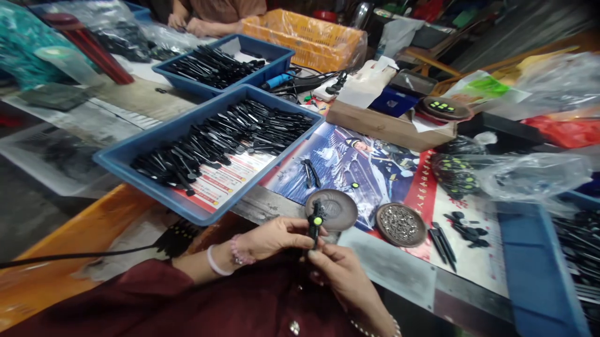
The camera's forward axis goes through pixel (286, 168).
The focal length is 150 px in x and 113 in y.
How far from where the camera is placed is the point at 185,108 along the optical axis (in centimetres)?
47.7

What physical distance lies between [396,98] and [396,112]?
48 mm

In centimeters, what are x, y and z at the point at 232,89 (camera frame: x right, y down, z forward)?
(-15.3, -30.0, 42.1)

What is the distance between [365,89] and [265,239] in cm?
47.3

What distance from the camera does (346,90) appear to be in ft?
1.246

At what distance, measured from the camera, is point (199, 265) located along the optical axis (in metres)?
0.227

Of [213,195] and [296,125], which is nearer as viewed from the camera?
[213,195]

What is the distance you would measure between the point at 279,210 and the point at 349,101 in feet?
1.372

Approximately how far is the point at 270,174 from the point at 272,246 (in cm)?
20.7

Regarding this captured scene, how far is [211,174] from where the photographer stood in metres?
0.355

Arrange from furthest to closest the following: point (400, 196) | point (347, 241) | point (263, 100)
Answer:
point (263, 100) > point (400, 196) > point (347, 241)

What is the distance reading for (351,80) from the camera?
358mm

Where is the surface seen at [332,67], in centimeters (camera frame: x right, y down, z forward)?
(20.4, -59.0, 65.2)

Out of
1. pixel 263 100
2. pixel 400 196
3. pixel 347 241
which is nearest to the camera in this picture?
pixel 347 241

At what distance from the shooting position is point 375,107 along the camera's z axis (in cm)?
39.2

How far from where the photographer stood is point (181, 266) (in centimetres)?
23.2

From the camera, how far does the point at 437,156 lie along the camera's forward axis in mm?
454

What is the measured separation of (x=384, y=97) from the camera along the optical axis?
0.363 m

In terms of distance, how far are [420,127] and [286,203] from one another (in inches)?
16.98

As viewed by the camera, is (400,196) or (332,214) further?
(400,196)

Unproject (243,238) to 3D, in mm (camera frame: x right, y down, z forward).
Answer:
(-67, 146, 234)

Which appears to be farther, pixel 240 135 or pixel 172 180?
pixel 240 135

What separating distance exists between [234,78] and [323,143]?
38.1 cm
